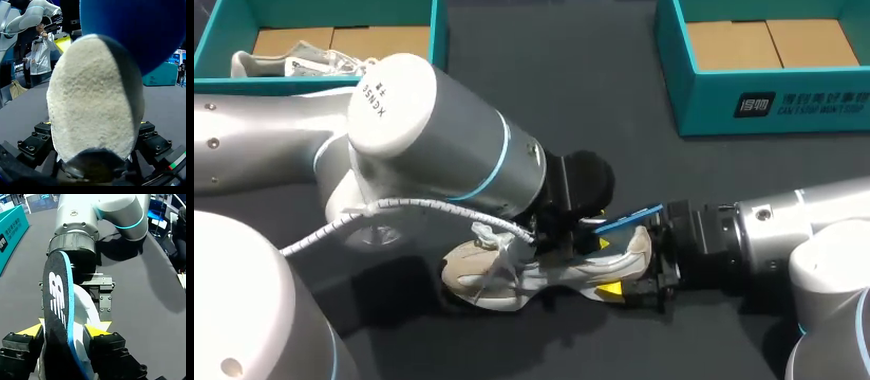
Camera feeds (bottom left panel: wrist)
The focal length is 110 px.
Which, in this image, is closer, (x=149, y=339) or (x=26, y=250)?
(x=149, y=339)

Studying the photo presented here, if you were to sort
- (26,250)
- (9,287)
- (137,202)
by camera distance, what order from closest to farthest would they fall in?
1. (137,202)
2. (9,287)
3. (26,250)

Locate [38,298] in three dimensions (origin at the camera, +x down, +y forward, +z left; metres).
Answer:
(0.029, 0.245, 0.131)

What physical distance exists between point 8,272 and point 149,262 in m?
0.46

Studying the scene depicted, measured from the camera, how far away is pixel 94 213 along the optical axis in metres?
0.21

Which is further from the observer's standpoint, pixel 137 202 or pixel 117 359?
pixel 137 202

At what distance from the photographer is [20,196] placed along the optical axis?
10.646 feet

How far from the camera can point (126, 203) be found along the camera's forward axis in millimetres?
172

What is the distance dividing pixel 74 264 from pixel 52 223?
0.46 meters

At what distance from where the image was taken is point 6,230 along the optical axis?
0.28 m

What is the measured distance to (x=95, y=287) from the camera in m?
0.19

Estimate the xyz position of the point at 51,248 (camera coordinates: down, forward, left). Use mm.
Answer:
(-50, 130, 51)

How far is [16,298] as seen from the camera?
23.9 cm

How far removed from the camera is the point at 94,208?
0.21 m

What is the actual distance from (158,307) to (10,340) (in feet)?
0.97

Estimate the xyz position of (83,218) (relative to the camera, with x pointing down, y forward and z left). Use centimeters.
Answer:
(-12.8, 18.1, 1.2)

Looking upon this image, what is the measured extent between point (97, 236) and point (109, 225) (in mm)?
297

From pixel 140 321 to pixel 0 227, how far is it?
19.77 inches

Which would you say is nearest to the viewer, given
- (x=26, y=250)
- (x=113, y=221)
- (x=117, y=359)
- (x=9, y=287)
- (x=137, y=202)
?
(x=117, y=359)

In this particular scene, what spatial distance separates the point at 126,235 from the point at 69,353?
0.964 feet

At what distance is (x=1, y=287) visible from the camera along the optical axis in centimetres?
25.4

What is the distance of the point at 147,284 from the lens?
28.1 cm
